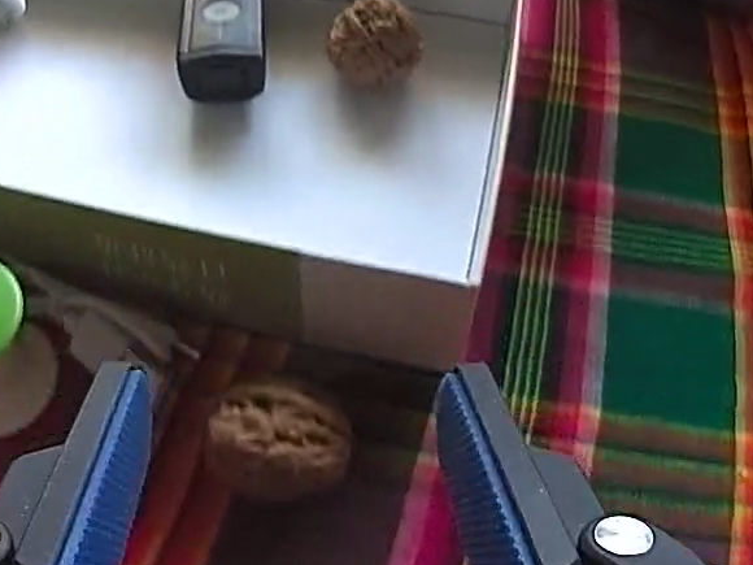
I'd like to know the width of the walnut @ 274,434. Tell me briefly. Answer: About 0.028 m.
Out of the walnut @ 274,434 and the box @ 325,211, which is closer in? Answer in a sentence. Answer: The walnut is in front.
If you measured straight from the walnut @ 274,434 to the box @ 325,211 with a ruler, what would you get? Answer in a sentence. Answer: My estimate is 0.080 m.
